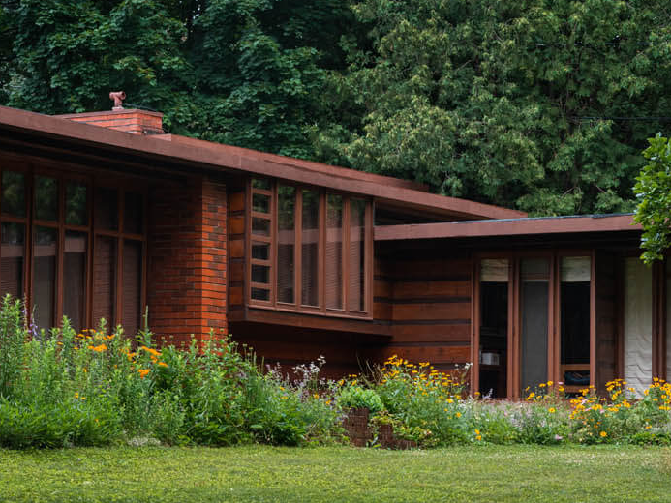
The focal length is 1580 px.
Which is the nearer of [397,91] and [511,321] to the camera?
[511,321]

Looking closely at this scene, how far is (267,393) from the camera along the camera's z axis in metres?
14.8

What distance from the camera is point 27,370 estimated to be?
13554mm

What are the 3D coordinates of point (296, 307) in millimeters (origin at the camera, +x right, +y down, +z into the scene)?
(-503, 719, 20533)

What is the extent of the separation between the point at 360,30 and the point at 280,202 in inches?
372

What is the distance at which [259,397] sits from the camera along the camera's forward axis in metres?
14.7

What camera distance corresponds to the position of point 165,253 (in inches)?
771

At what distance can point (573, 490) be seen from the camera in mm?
10286

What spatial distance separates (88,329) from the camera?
61.7 ft

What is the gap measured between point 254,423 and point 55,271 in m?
4.96

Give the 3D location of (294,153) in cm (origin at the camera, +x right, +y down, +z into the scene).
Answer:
(-71, -172, 2776)

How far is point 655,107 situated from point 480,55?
316 centimetres

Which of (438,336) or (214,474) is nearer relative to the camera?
(214,474)

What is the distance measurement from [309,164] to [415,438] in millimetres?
6652

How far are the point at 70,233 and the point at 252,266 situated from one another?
2.46 metres

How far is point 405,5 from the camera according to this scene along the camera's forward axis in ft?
90.1

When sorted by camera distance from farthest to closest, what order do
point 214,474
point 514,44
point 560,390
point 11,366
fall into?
point 514,44 → point 560,390 → point 11,366 → point 214,474

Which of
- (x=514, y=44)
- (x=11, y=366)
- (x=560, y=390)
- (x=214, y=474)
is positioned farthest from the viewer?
(x=514, y=44)

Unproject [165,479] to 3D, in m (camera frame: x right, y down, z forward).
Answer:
(-1.14, 1.52, 10.60)

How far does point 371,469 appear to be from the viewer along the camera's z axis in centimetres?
1186

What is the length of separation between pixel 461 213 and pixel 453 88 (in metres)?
2.90

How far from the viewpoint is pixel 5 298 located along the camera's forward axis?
15.9m

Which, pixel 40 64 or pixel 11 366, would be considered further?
pixel 40 64
